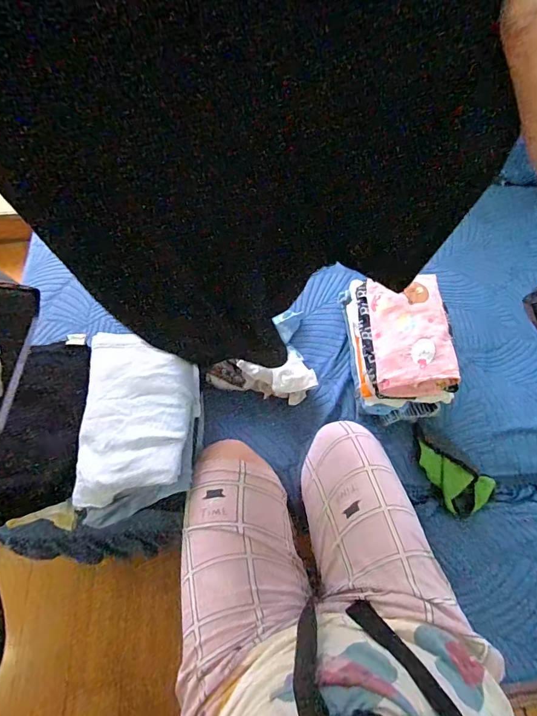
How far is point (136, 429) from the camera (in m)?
0.63
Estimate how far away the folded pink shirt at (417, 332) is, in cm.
73.5
